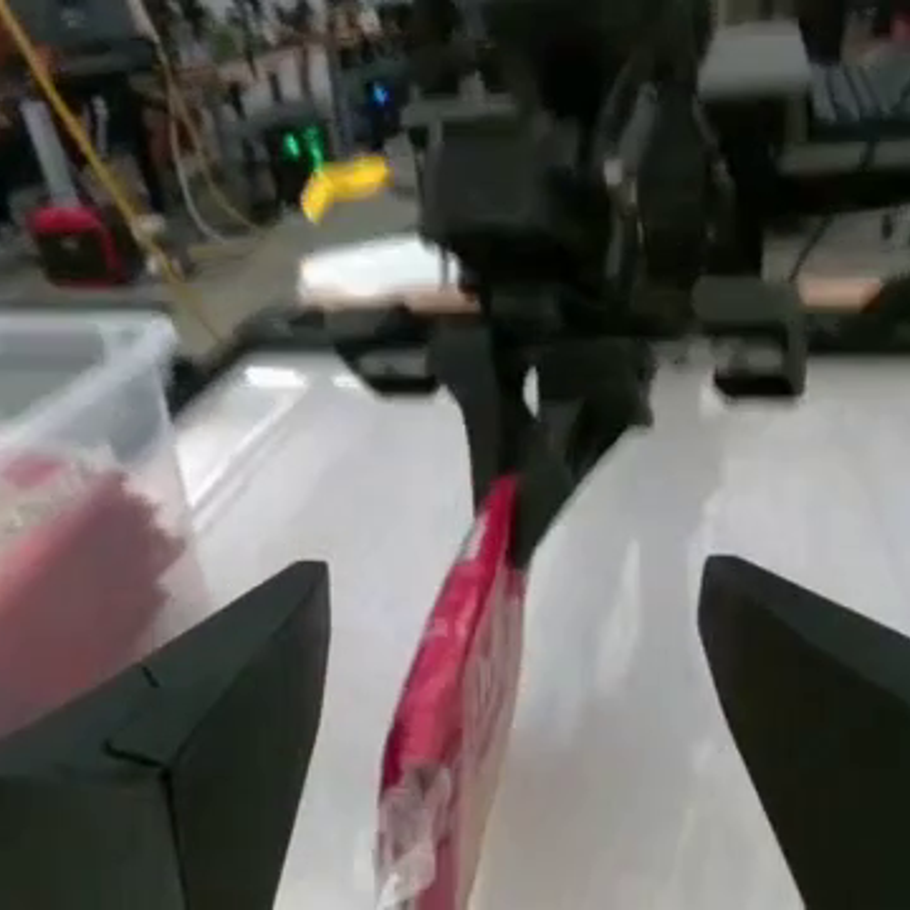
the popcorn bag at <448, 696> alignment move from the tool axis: Left: 0 inches, then down: 2 inches
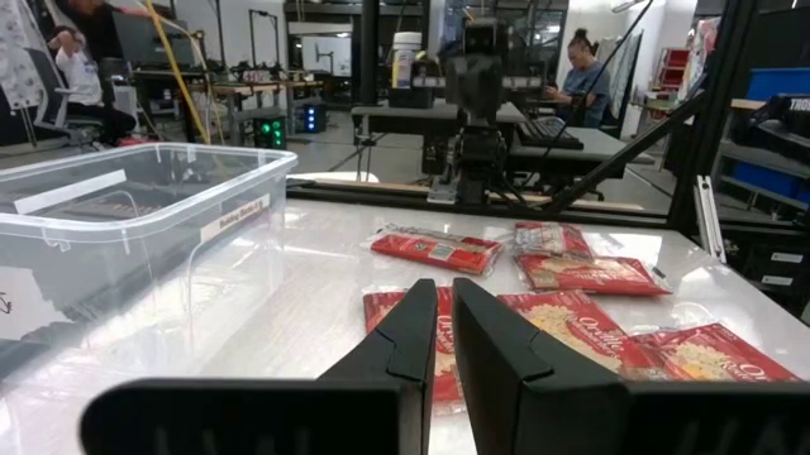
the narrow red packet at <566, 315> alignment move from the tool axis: Right: 6 inches, then down: 7 inches
